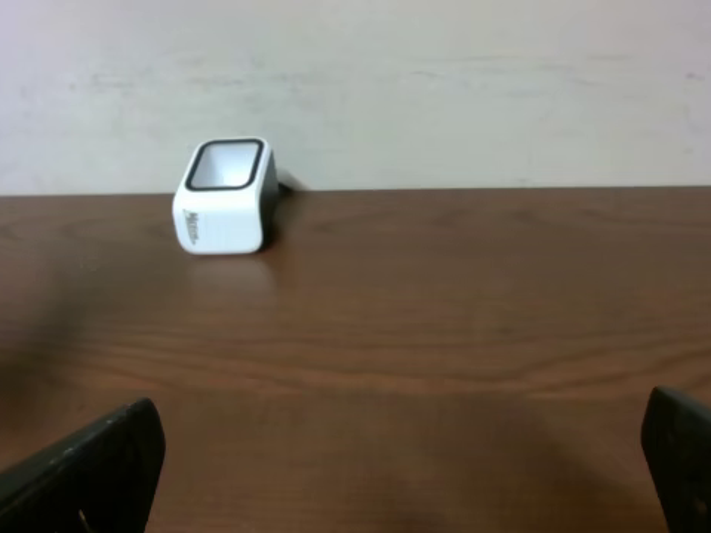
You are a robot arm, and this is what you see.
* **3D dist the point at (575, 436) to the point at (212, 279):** 33.6 cm
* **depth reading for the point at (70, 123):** 62.7 cm
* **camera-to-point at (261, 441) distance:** 29.6 cm
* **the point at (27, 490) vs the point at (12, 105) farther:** the point at (12, 105)
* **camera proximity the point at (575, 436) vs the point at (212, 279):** the point at (575, 436)
